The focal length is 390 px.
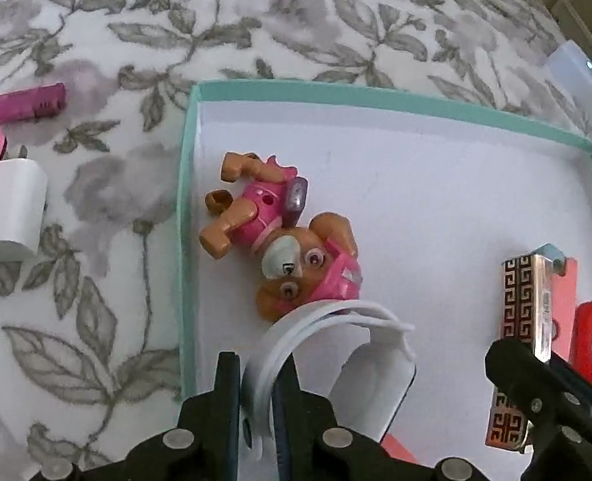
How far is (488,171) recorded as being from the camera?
222 mm

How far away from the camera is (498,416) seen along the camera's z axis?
13.8 cm

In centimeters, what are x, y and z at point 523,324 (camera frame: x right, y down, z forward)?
(9.6, 3.3, 14.1)

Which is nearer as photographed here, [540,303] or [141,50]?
[540,303]

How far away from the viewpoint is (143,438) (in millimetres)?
141

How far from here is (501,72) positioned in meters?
0.27

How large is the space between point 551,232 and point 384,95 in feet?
0.47

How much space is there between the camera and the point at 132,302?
0.16 meters

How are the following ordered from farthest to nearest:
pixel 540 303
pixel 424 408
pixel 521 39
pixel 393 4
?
1. pixel 521 39
2. pixel 393 4
3. pixel 424 408
4. pixel 540 303

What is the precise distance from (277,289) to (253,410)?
0.168 feet

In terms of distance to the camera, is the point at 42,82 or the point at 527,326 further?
the point at 42,82

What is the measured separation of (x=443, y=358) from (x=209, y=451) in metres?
0.14

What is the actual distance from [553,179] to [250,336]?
238mm

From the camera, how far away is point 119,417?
141 millimetres

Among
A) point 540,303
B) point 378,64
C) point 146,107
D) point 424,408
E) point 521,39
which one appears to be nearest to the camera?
point 540,303

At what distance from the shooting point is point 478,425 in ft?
0.55

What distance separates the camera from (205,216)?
0.570ft

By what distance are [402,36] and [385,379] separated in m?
0.24

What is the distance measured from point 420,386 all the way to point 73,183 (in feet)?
0.65

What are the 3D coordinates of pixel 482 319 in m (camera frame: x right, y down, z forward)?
(0.100, 0.040, 0.188)

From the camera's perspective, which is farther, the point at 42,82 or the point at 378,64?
the point at 378,64

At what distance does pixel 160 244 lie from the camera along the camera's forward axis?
0.17m

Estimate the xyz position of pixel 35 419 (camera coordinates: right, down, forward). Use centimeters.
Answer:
(-11.4, 7.9, 13.1)
